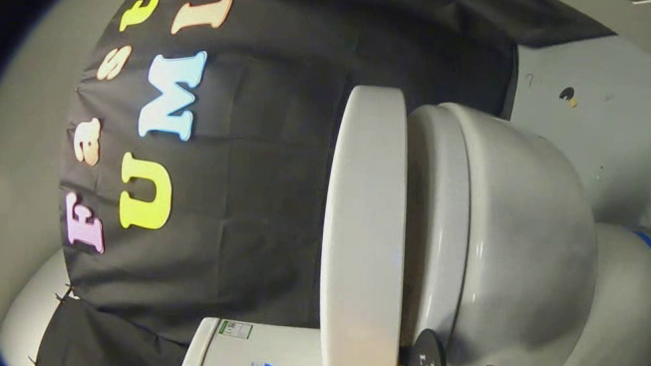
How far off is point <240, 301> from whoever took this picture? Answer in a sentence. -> Point <240, 301> is at a depth of 45.7 in.
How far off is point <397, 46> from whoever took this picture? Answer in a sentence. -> Point <397, 46> is at a depth of 36.2 in.
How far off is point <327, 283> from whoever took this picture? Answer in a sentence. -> Point <327, 283> is at a depth of 5.1 in.
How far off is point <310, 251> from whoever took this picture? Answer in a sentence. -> Point <310, 251> is at a depth of 42.7 in.
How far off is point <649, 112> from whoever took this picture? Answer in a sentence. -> Point <649, 112> is at a depth of 12.5 in.
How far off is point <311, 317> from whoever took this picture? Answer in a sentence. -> Point <311, 317> is at a depth of 44.1 in.
